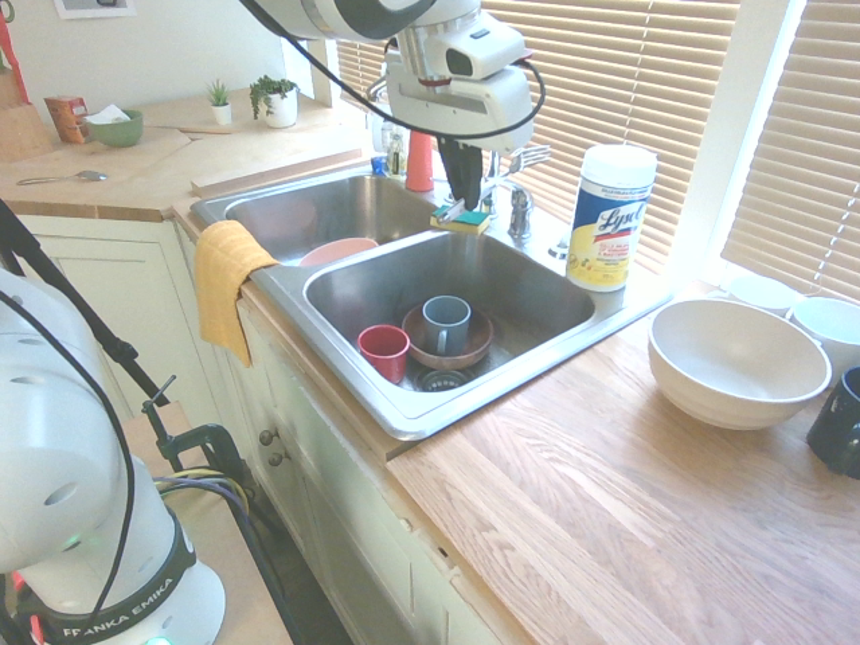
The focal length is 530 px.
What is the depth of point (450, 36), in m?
0.479
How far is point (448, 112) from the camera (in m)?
0.556
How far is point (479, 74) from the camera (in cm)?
47.2
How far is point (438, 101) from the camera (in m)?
0.558
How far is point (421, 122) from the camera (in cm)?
60.5
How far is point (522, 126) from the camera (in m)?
0.508
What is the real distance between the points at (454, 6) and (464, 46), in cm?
3.8
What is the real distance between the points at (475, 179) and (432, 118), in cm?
8.3
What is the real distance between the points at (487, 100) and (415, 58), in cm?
8.0
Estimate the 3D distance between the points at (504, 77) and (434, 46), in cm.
7.0
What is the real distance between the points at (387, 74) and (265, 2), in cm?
17.0
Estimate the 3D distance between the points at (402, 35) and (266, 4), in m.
0.123
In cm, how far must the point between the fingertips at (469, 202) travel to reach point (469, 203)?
1.6
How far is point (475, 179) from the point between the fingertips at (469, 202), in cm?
3.9
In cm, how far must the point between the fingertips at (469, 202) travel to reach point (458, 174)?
4.2
